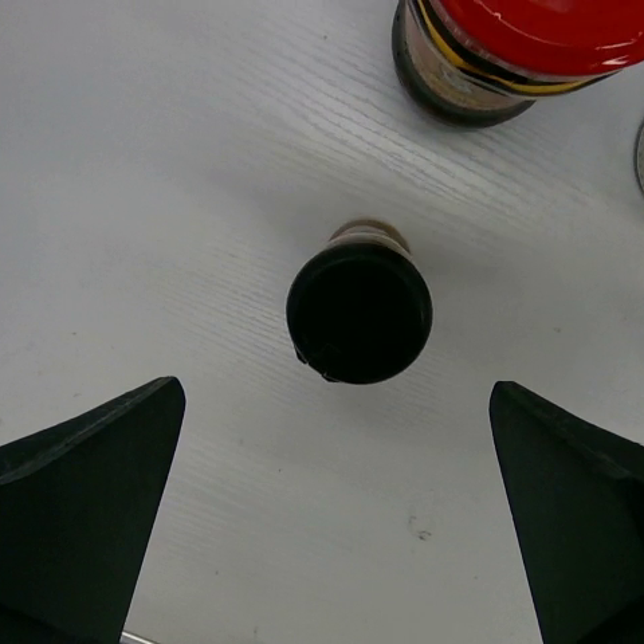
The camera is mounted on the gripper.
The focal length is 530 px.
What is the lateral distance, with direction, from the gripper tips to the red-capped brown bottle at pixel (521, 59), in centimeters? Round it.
Around 4 cm to the right.
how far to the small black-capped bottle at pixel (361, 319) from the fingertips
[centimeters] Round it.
2 cm, roughly.
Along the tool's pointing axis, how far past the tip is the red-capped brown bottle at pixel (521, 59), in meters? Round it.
0.02 m in the pointing direction.
